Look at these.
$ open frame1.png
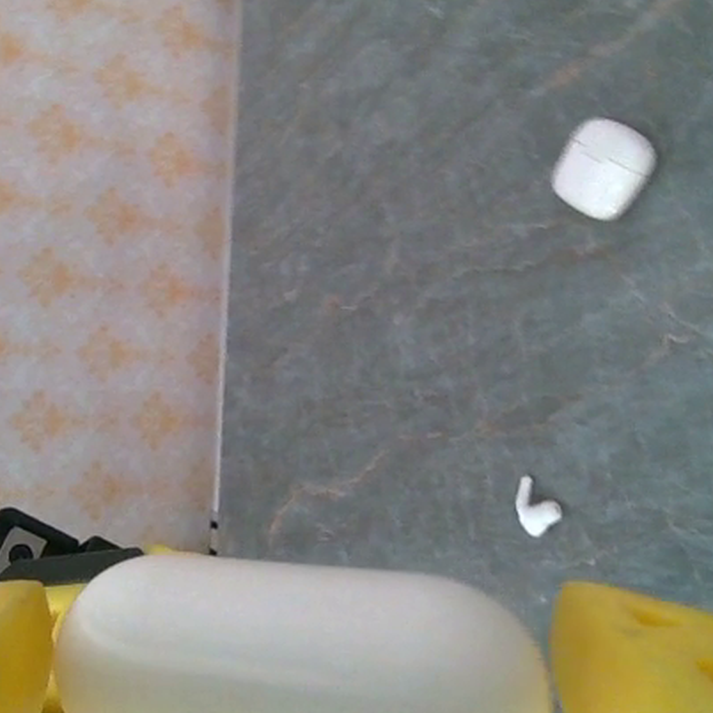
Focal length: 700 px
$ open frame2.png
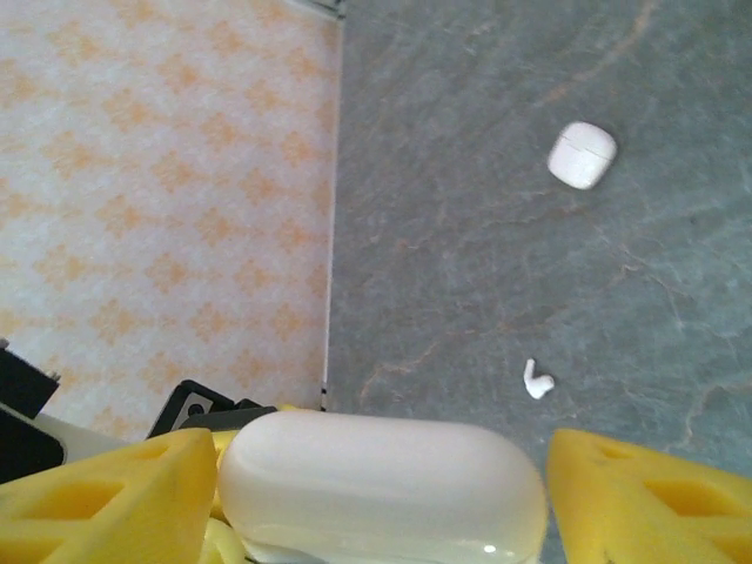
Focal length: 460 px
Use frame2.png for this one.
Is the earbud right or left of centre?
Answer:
right
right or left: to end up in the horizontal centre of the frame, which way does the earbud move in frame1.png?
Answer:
left
